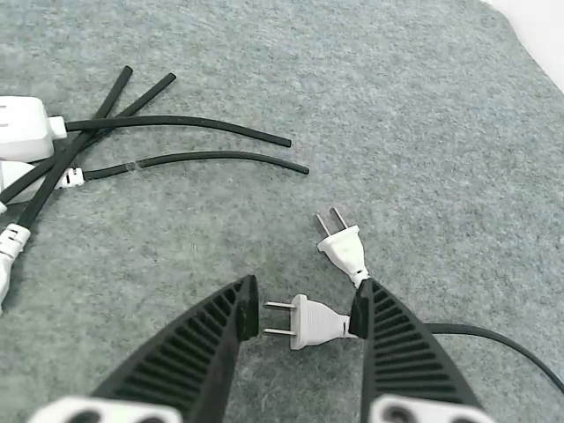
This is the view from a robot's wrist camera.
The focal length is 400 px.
### The point at (65, 35) is how far from the point at (336, 136)? Use mm.
Close to 192 millimetres.

### What distance is there between the point at (320, 157) and the point at (501, 330)? Use mm.
Best guess: 152 millimetres.

### Let me check the distance from the point at (443, 234) to the point at (488, 379). Use mm.
roughly 89 millimetres

### From the camera's point of view, is the point at (443, 234) or the point at (488, 379) farther away?
The point at (443, 234) is deeper.

### what is distance of the point at (320, 157) to the camera
Use mm.
The point at (320, 157) sits about 268 millimetres away.

### How far off is the point at (545, 180) from whoever took this picture? Use mm.
It's about 332 millimetres away.

### Who's farther from the camera here, the point at (501, 330) or the point at (336, 136)?
The point at (336, 136) is further.

### Range to the point at (65, 35)? Use mm.
261 millimetres from the camera.

